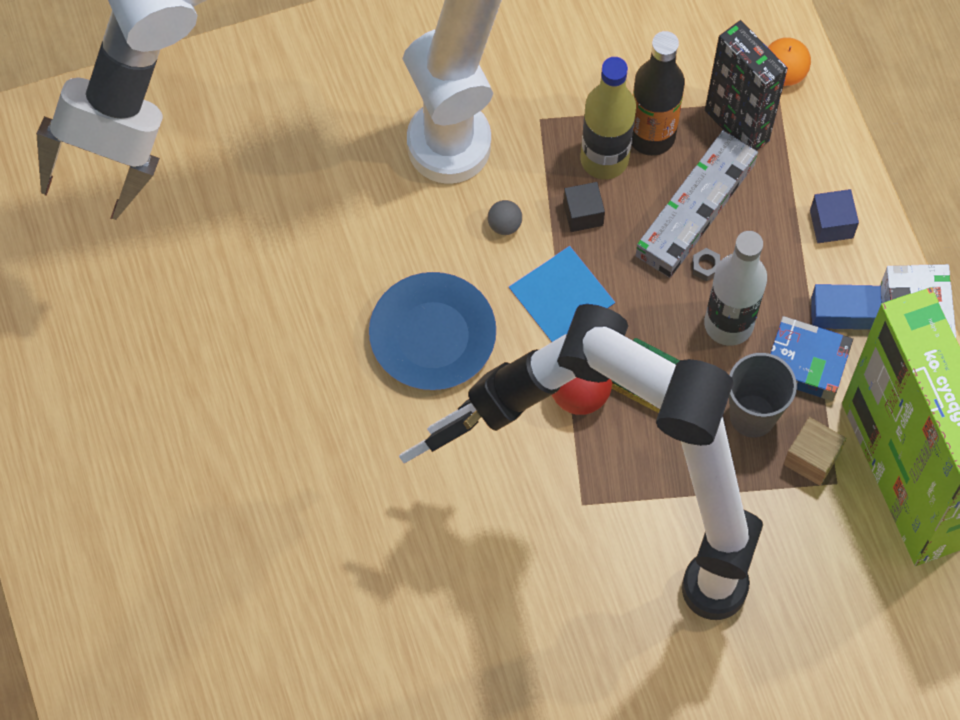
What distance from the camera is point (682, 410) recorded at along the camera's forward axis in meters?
2.279

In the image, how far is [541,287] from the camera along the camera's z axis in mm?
2945

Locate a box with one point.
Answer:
[813,356]

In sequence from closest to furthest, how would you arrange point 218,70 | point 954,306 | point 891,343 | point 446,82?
point 891,343, point 446,82, point 218,70, point 954,306

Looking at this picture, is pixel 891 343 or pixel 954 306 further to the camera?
pixel 954 306

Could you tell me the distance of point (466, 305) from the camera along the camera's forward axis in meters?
2.929

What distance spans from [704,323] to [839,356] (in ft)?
0.547

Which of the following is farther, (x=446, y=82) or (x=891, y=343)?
(x=446, y=82)

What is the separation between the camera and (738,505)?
8.277 feet

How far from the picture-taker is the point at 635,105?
2883mm

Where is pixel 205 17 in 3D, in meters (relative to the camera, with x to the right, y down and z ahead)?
(-0.442, -0.551, 3.929)

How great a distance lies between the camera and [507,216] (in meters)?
2.938

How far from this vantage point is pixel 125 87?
260.0cm

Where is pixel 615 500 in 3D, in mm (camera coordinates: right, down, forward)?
(158, 164, 2849)

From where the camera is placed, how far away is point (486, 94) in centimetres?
283.3

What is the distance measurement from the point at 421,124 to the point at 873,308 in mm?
592

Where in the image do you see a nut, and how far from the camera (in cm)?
[705,256], 295.4 cm

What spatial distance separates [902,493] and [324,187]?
795mm

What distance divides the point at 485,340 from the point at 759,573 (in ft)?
1.394
